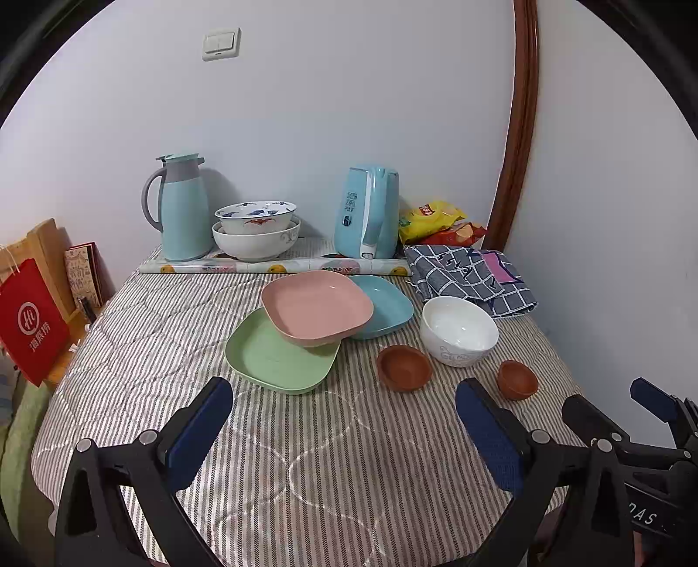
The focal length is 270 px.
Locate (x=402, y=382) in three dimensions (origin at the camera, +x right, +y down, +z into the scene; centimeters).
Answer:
(7.5, 10.4, 33.7)

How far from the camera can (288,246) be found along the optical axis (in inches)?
21.14

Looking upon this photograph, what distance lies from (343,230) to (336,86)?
1.192 ft

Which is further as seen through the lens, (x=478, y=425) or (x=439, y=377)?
(x=439, y=377)

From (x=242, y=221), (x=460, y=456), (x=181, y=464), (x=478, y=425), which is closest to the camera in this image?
(x=181, y=464)

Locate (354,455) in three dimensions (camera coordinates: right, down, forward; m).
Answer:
(0.010, 0.162, 0.255)

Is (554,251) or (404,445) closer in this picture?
(404,445)

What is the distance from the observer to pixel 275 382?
32.1cm

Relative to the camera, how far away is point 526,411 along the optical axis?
304 millimetres

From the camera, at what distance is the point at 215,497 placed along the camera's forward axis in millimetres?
192

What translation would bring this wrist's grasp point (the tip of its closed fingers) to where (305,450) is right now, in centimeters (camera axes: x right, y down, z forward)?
(-4.2, 12.2, 12.4)

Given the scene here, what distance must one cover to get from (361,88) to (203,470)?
0.763 metres

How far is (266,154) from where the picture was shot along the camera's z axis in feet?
1.818

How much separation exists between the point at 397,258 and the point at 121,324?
0.595 metres

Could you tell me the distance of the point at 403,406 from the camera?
310mm

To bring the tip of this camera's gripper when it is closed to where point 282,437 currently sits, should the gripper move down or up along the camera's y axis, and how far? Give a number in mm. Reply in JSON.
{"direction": "down", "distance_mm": 112}

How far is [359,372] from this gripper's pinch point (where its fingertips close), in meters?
0.229

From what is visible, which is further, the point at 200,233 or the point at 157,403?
the point at 200,233

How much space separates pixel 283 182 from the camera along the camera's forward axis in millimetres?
602

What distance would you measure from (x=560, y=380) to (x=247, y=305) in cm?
57.1

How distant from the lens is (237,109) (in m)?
0.474

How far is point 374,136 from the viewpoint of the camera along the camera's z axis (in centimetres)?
56.4

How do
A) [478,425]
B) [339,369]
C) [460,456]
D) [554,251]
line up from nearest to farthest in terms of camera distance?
[478,425], [460,456], [339,369], [554,251]

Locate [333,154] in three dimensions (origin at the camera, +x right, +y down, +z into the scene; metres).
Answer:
(-0.026, -0.361, 0.580)

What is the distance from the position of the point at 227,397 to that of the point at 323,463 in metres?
0.195

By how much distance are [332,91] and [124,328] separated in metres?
0.660

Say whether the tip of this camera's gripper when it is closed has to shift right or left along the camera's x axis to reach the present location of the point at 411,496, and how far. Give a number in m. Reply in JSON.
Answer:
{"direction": "right", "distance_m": 0.069}
